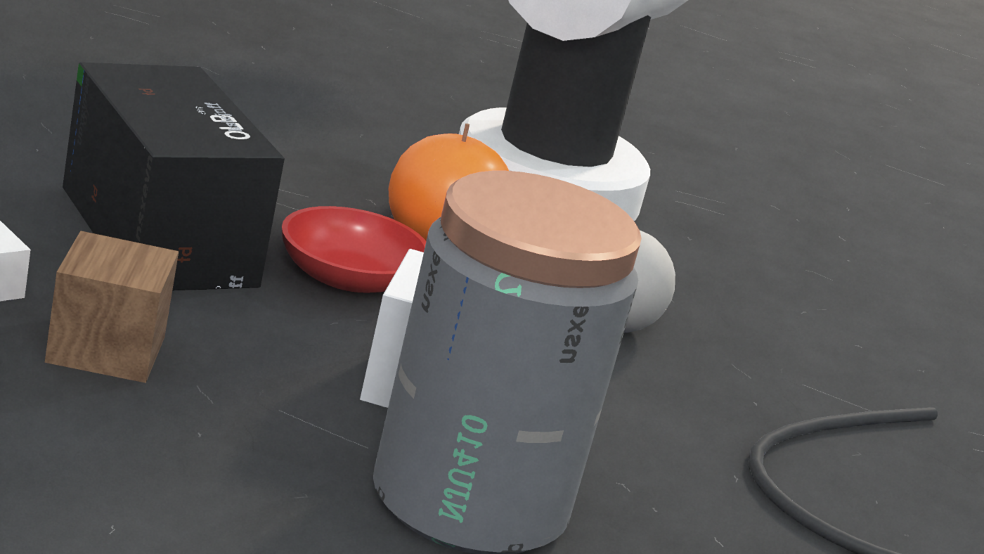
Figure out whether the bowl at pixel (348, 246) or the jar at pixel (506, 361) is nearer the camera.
The jar.
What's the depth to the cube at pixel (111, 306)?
75.7 centimeters.
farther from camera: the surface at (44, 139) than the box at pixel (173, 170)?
Yes.
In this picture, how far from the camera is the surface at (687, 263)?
104.0 centimeters.
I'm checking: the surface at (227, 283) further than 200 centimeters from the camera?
No.
